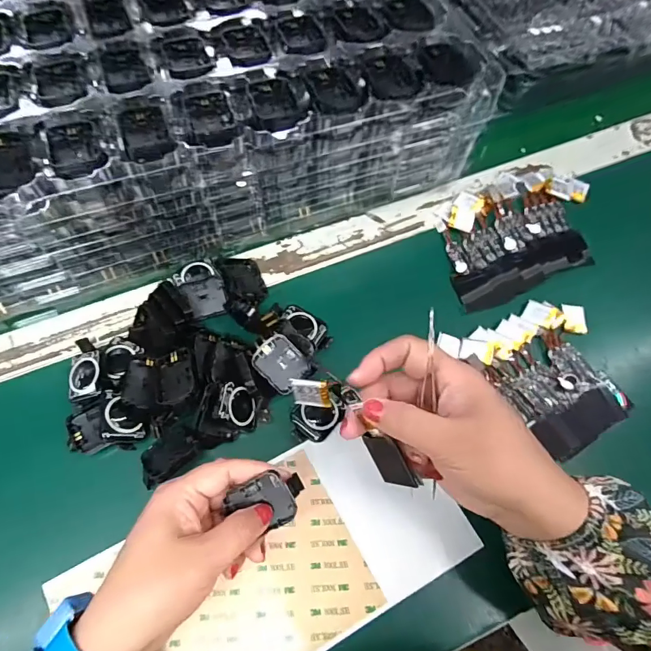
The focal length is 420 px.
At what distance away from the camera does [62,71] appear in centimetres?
30.8

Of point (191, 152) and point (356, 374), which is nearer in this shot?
point (356, 374)

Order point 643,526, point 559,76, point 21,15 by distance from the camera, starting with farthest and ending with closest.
point 559,76
point 21,15
point 643,526

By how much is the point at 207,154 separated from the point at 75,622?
29.2 cm

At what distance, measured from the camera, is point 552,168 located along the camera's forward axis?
1.531 feet

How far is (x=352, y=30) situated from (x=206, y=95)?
0.133 metres

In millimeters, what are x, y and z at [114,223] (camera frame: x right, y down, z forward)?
(-161, -75, 310)

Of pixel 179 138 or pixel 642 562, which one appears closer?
pixel 642 562

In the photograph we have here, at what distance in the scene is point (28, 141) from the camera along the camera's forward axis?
275 mm

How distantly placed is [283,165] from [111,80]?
0.138 m

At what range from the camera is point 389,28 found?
1.183 feet

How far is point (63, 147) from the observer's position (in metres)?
0.278

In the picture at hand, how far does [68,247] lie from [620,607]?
0.409 metres

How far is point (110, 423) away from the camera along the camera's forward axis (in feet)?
0.916

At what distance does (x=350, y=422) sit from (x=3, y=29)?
395 mm

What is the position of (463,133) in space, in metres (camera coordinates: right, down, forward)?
(0.110, -0.154, 0.375)

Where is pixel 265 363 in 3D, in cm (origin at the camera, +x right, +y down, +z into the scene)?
(-4.8, 3.1, 31.8)

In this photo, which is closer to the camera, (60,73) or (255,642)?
(255,642)

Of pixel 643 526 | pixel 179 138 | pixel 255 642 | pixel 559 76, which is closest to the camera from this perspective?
pixel 643 526

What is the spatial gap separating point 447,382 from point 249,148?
210 mm

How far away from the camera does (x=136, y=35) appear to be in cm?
33.6

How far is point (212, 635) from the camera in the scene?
250mm

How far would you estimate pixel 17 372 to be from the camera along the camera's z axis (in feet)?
1.015
